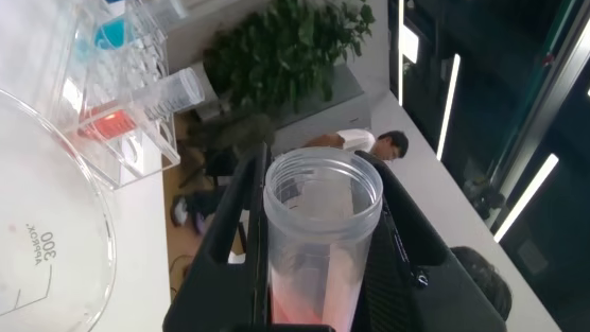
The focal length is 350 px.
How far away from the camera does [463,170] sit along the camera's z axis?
5.179 metres

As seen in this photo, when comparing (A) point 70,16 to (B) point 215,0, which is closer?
(A) point 70,16

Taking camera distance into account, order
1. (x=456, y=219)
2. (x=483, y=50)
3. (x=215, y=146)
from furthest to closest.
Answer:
(x=483, y=50)
(x=456, y=219)
(x=215, y=146)

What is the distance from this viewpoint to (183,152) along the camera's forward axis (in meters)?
2.796

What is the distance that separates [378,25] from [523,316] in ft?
9.369

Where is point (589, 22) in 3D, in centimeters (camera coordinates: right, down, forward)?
(234.8, -114.2, 283.2)

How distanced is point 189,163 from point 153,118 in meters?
2.647

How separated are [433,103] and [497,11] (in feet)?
5.421

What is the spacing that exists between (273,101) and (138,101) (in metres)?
2.860

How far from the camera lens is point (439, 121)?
513.9cm

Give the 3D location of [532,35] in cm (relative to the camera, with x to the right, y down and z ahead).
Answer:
(234.1, -128.8, 348.1)

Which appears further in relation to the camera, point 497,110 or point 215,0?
point 497,110

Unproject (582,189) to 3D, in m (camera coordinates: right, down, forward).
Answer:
(3.079, 0.252, 3.744)

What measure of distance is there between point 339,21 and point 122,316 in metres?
3.164

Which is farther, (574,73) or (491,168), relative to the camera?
(491,168)

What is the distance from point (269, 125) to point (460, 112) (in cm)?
319.7

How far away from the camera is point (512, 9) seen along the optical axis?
141.33 inches

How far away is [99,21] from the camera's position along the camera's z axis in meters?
0.453

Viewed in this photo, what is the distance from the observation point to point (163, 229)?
0.396m

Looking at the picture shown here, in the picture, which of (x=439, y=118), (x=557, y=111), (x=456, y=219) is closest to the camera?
(x=456, y=219)

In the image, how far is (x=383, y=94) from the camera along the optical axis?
4290mm

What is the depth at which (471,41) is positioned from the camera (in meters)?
4.209

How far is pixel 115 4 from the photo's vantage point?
0.537m
